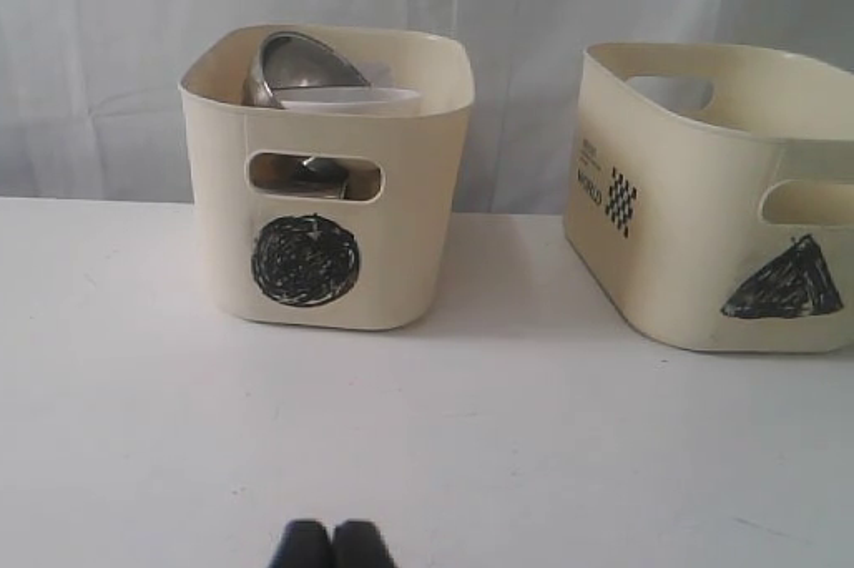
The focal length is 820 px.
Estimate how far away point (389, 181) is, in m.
0.548
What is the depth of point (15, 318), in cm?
60.8
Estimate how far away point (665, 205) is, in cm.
57.1
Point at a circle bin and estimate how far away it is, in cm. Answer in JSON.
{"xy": [319, 261], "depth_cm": 57.3}
